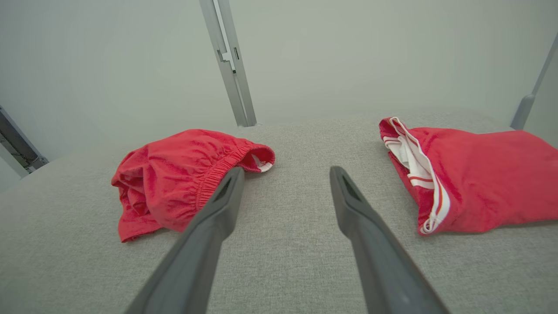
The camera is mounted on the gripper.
Operator: How far is the point at 301,192 from me, looking through this camera? Tell me briefly.
Robot: Approximately 0.273 meters.
Operator: Give me the range from the camera to the point at 277,128. Answer in a sentence.
Robot: The depth is 0.453 meters.
Operator: Guess how far the point at 369,71 is from the lens. Tell me briefly.
Robot: 0.673 meters, roughly.
Operator: Camera distance of the point at 47,239? Tell me briefly.
Robot: Roughly 0.281 meters from the viewpoint.
Operator: Hey, which is nearer the camera, the point at 260,219 or the point at 458,90? Answer in a sentence.
Robot: It looks like the point at 260,219 is nearer.
Operator: Range to the point at 227,59? Tell me briefly.
Robot: About 0.689 meters from the camera.
Operator: The point at 47,239 and the point at 458,90: distance? Tell me briefly.
Robot: Roughly 1.043 meters.
